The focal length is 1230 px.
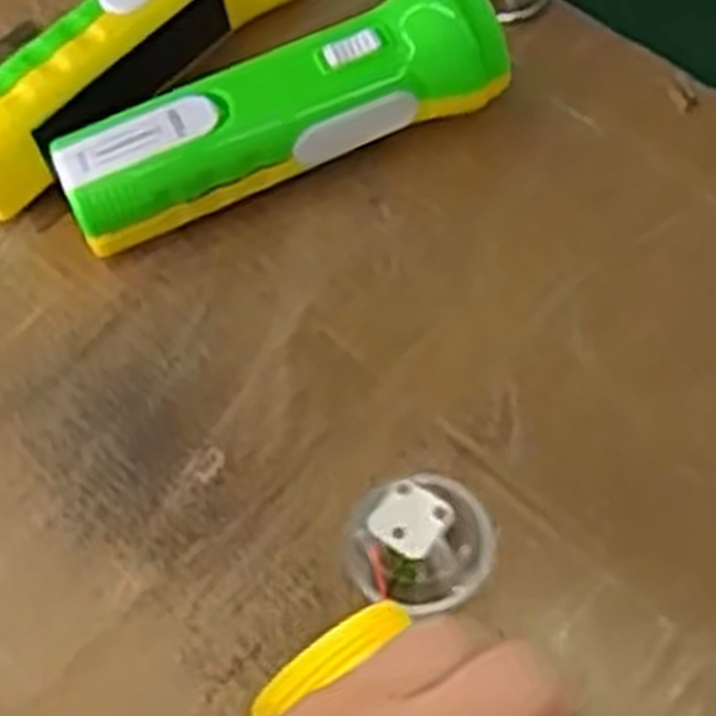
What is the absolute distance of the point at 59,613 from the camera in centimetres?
38.3

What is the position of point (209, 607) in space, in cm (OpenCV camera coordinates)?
(-4.4, 7.4, 38.2)

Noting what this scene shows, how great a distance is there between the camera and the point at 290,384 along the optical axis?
1.364ft

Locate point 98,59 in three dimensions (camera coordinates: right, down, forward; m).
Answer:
(-0.093, -0.108, 0.438)

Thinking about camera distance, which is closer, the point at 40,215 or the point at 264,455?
the point at 264,455

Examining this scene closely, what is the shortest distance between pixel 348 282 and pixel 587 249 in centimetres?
8.7

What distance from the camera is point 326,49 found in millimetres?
430

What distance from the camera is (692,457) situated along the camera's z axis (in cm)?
40.1

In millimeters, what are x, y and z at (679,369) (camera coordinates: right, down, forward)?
(109, 3, 414)

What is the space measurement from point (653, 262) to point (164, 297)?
0.571 ft

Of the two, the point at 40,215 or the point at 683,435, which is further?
the point at 40,215

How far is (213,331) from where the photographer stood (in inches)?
16.84

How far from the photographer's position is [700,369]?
413 mm

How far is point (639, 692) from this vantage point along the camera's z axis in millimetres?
362

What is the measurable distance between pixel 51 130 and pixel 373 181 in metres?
0.116

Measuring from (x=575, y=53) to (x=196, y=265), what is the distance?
0.573 feet

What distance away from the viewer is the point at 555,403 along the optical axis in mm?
409

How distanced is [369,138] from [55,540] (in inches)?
6.86

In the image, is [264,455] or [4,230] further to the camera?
[4,230]

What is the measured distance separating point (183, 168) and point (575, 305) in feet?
0.472

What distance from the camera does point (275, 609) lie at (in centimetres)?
38.2
